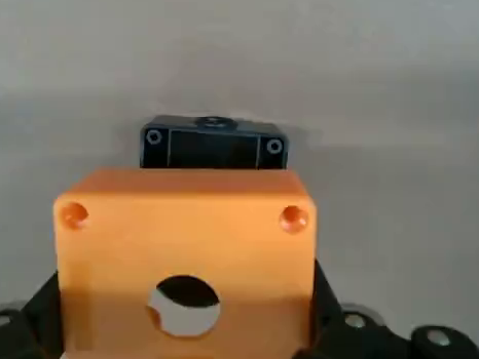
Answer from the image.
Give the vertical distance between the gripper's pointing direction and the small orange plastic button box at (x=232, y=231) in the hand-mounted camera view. 0.029 m up
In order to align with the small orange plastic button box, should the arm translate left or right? right
